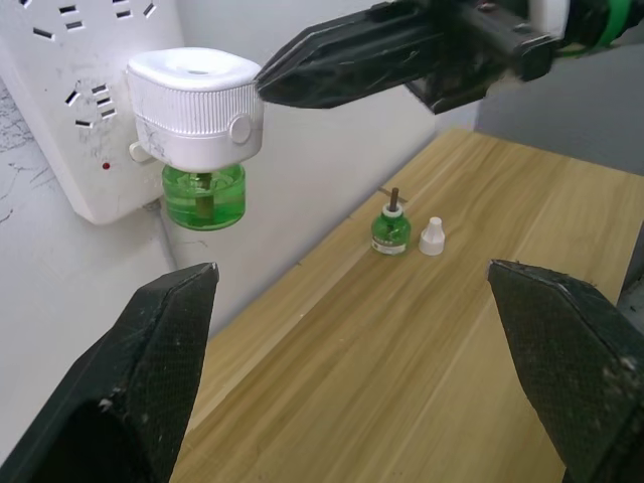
Query: The green liquid bottle at column 203, row 197 and the white cap at column 432, row 236: distance?
Result: 11.3 in
Query: Measure pixel column 394, row 337 to pixel column 467, row 350, straight line.
Result: 2.5 in
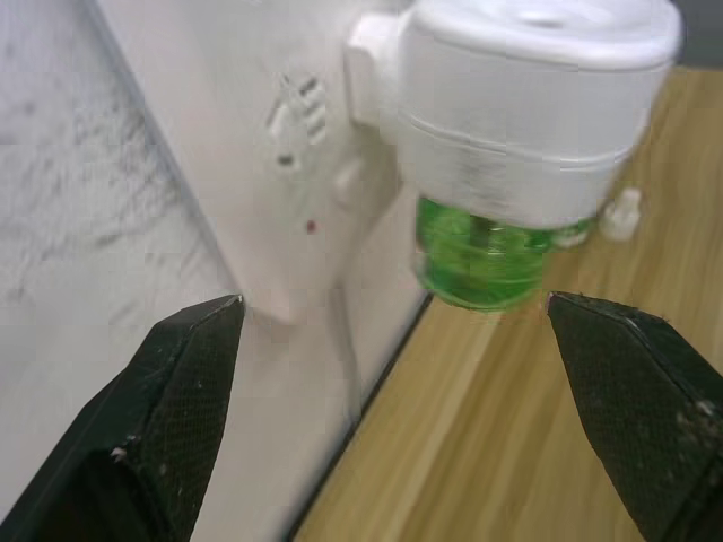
Query: Pixel column 452, row 447 and the mosquito repellent heater at column 525, row 114: distance?
Result: 9.7 in
Query: Measure pixel column 539, row 32 to pixel column 672, row 505, straight line.
Result: 3.3 in
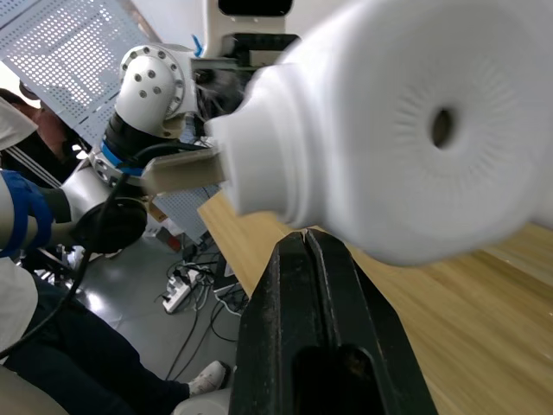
Query: Pixel column 144, row 68 and pixel column 34, row 307: distance?
Result: 29.5 in
Query: Measure pixel column 61, row 24 to pixel column 443, row 283, straight line.
Result: 52.2 in
